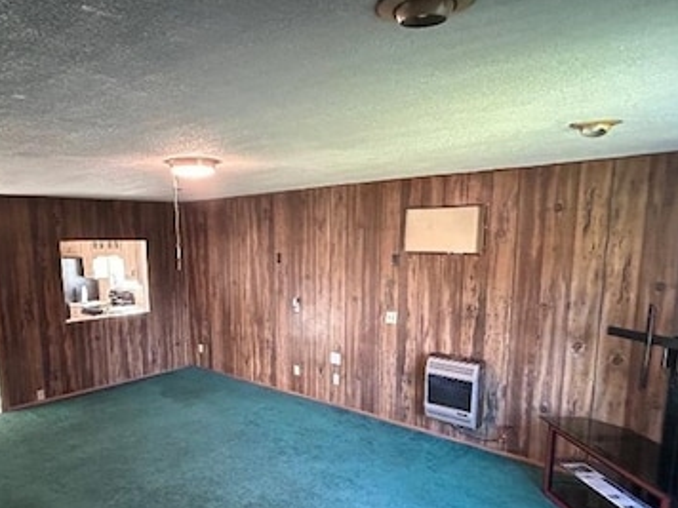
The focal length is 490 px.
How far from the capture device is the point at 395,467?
161 inches

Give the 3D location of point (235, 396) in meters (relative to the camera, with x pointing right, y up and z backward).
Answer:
(-1.32, -1.80, -5.78)

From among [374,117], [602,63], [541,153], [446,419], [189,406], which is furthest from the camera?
[189,406]

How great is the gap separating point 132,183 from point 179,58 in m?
3.28

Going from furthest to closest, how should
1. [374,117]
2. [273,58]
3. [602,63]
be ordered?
[374,117] → [602,63] → [273,58]

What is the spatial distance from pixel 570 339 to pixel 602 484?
115 cm

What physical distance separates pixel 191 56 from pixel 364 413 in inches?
179

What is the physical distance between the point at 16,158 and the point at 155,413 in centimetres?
327

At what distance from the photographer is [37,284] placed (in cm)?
533

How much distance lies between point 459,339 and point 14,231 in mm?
4942

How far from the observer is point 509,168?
4497mm

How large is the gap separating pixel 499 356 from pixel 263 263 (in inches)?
118

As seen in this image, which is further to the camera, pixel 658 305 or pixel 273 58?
pixel 658 305

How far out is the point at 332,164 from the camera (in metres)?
3.90

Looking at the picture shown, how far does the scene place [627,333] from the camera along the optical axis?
3.62 meters

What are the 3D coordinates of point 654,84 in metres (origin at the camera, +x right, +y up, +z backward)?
(1.12, 0.59, -2.16)

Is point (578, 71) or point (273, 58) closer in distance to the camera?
point (273, 58)

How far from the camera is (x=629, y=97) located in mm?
2326

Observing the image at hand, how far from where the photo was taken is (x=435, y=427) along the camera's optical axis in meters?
4.84

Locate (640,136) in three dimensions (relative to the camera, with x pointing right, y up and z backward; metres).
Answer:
(1.65, 0.62, -3.27)

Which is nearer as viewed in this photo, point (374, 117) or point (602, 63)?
point (602, 63)

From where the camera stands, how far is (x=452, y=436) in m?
4.72

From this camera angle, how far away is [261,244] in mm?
6191
